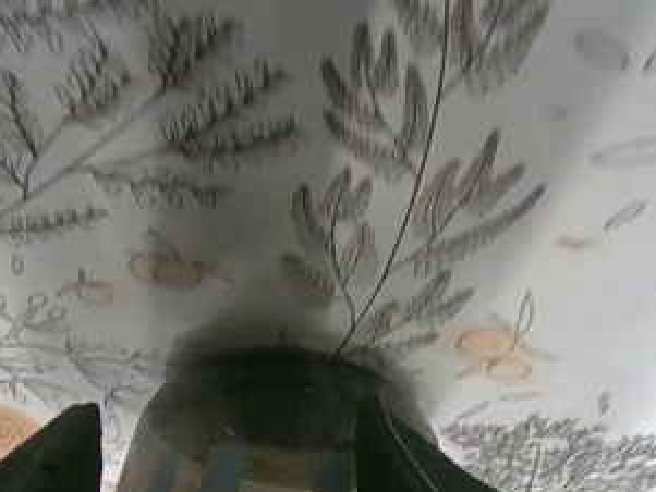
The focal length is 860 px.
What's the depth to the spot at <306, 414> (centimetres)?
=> 16.8 centimetres
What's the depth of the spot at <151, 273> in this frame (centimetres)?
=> 15.8 centimetres
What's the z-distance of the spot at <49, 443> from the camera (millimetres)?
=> 113 millimetres
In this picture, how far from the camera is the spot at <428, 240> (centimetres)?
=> 14.3 centimetres
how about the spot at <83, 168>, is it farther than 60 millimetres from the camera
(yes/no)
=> Yes
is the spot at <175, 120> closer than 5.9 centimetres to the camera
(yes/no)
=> No
